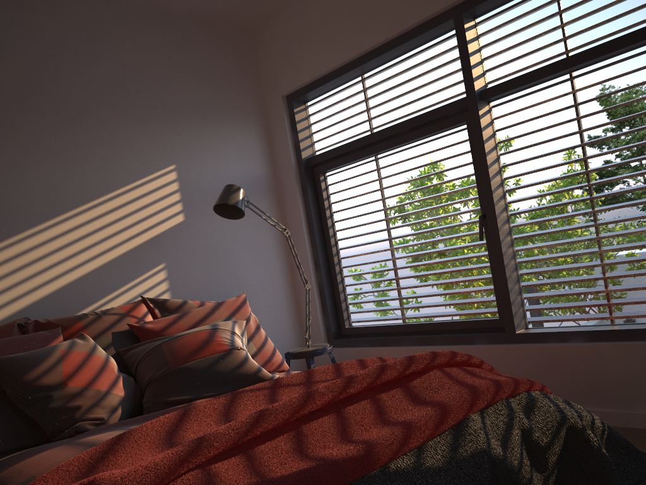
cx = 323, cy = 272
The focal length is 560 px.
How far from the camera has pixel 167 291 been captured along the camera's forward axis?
359 cm

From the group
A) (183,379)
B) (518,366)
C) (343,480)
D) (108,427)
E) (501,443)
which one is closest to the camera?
(343,480)

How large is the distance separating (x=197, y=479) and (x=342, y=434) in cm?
47

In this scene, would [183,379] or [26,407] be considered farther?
[183,379]

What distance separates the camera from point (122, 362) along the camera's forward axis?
112 inches

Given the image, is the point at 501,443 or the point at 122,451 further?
the point at 501,443

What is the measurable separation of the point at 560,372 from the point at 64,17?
348cm

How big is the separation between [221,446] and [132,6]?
10.7 feet

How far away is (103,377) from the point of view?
2441 mm

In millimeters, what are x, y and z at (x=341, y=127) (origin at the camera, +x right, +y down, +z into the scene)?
(135, -1052, 4047)

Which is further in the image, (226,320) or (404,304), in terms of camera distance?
(404,304)

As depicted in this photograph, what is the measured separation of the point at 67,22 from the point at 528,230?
298cm

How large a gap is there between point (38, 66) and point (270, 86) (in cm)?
165

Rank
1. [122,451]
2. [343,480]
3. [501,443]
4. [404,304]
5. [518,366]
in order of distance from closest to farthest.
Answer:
[343,480] → [122,451] → [501,443] → [518,366] → [404,304]

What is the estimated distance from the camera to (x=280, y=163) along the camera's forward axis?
430cm

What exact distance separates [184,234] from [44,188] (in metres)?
0.89

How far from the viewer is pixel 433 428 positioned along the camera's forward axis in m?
1.71

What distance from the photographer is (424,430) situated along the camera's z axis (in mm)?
1688

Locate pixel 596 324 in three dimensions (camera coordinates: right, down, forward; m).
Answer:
(1.44, 0.27, 2.95)

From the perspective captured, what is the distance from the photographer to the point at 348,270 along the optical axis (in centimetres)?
418

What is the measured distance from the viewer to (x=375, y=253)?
397cm

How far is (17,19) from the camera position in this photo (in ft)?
10.3

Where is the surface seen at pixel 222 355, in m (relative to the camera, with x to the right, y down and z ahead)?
(-0.46, 0.38, 2.58)
